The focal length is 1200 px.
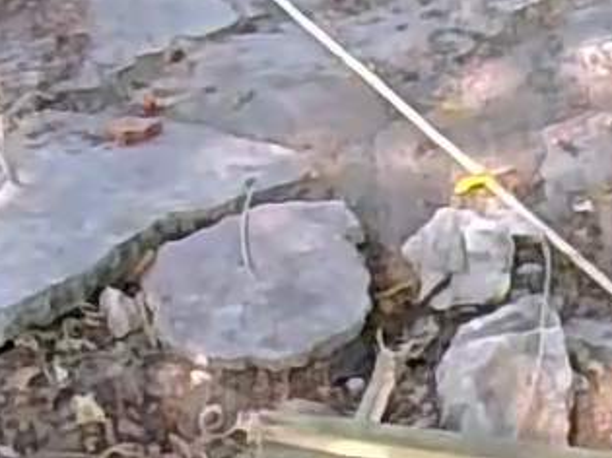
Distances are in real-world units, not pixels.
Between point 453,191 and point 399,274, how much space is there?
0.492 ft

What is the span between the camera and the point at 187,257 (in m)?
1.12

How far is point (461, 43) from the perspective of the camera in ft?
4.89

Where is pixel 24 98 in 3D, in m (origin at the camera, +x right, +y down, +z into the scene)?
(-0.324, -0.150, 1.383)

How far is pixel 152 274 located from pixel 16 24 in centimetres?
59.4

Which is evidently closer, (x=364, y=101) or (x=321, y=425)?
(x=321, y=425)

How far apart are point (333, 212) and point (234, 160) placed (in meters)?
0.18

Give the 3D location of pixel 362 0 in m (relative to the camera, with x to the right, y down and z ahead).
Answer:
(0.073, -0.295, 1.576)

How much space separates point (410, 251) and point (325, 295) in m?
0.12

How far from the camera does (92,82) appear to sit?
1.43m

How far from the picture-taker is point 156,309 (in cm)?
105.8

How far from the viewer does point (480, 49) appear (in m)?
1.49

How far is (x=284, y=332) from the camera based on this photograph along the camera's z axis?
102.4 centimetres

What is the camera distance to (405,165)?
49.42 inches

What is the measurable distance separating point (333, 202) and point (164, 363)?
262 millimetres

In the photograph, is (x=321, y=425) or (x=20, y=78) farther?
(x=20, y=78)

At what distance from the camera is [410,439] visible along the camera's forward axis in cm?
89.1

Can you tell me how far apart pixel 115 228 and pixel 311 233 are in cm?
18.6

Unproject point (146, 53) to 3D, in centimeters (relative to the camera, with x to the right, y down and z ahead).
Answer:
(-19.5, -21.5, 147.8)

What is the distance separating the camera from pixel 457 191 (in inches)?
47.90
